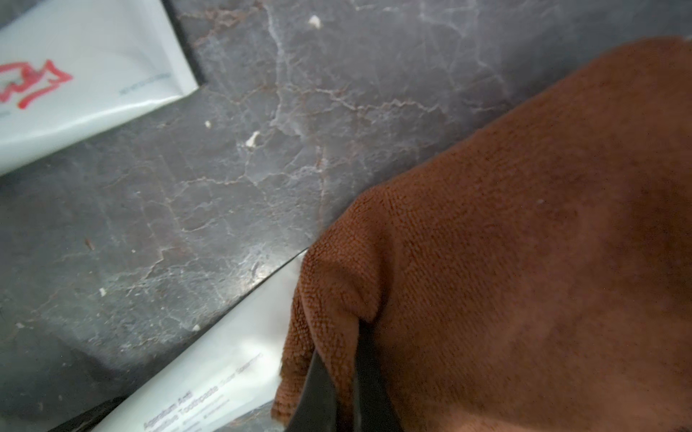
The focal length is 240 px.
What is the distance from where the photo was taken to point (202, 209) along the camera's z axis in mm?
110

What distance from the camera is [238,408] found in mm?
129

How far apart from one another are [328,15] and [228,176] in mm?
71

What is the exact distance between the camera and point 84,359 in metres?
0.138

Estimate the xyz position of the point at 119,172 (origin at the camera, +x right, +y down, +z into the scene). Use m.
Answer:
(-0.101, -0.016, 0.111)

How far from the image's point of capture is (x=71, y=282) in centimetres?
12.7

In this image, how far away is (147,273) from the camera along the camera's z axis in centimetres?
12.1

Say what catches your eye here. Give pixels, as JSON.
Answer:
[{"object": "brown microfibre cloth", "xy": [523, 224]}]

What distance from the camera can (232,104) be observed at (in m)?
0.099

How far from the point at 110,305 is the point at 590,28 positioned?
0.234m

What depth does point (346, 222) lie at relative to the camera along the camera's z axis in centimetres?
9.2

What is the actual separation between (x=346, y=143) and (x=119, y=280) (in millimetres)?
132

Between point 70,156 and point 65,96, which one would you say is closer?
point 65,96

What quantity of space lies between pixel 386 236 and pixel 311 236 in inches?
1.36

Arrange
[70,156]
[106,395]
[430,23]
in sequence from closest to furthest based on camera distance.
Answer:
[430,23] → [70,156] → [106,395]

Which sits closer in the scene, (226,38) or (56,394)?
(226,38)

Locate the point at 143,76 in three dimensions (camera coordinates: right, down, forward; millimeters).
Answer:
(-76, -48, 93)

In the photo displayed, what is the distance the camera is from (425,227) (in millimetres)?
89
